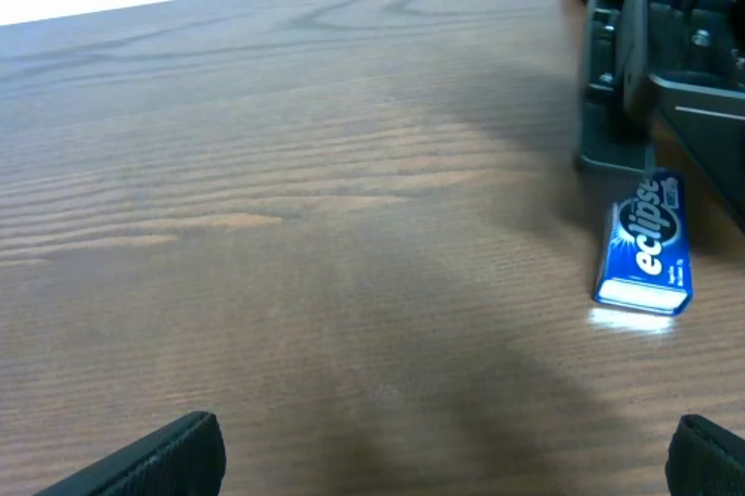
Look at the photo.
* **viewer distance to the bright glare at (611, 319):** 22.9 centimetres
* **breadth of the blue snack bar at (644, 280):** 3.7 centimetres
